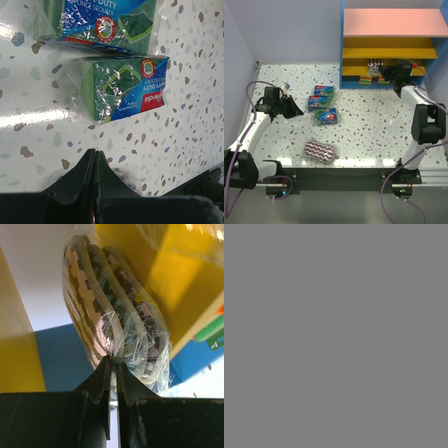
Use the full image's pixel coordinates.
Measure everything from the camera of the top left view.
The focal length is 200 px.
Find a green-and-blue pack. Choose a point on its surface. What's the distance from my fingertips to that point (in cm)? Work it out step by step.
Where the fingertips would meet: pixel (95, 153), depth ~ 14.8 cm
Green-and-blue pack: pixel (121, 88), depth ~ 23.0 cm
Ahead = object depth - fingertip depth = 23.0 - 14.8 = 8.2 cm
Right of the fingertips ~ 2.5 cm
Down from the fingertips ~ -6.1 cm
Distance = sqrt(ahead**2 + right**2 + down**2) = sqrt(8.2**2 + 2.5**2 + (-6.1)**2) = 10.5 cm
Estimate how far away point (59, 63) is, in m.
0.25
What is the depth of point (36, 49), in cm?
22.7
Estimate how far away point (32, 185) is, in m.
0.27
